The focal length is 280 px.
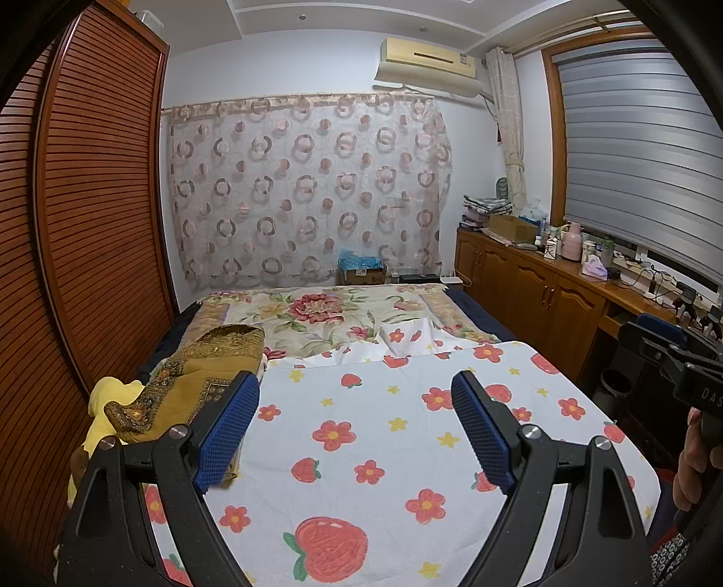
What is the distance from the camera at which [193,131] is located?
1474mm

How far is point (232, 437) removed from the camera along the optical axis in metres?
0.08

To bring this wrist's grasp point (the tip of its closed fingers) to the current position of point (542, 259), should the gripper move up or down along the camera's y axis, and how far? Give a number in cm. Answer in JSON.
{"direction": "up", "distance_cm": 28.4}

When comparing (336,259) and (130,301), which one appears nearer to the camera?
(130,301)

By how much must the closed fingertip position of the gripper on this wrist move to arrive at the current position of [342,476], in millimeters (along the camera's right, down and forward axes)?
(-13, 152, 132)

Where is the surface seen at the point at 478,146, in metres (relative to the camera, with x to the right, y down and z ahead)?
(1.016, -1.290, 1.868)

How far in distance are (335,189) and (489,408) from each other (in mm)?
2018

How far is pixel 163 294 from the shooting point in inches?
40.55

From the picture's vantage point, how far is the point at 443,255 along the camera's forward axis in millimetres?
2204

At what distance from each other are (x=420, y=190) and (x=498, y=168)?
31.06 inches

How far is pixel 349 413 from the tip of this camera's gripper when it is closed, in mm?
250

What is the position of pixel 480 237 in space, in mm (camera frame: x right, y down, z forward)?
(915, -485, 1863)

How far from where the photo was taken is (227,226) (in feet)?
6.01

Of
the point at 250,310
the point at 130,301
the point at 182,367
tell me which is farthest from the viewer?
the point at 250,310

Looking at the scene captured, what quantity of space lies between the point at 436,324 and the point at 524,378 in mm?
751

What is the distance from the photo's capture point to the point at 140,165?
0.75 m

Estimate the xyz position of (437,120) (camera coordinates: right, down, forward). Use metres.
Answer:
(0.635, -1.411, 1.741)

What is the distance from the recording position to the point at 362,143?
1.78 meters

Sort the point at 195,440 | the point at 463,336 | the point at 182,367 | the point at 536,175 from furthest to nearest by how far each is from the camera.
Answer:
the point at 536,175
the point at 463,336
the point at 182,367
the point at 195,440

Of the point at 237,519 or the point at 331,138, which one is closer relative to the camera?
the point at 237,519

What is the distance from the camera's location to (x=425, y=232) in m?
2.09

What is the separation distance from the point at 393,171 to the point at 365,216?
16.10 inches

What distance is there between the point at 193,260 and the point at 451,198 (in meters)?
2.06

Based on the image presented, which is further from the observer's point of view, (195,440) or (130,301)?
(130,301)

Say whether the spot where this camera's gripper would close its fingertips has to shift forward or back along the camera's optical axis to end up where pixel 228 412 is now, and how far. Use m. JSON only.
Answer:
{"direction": "back", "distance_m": 0.049}

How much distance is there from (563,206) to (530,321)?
2.775 feet

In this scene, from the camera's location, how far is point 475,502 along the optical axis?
219mm
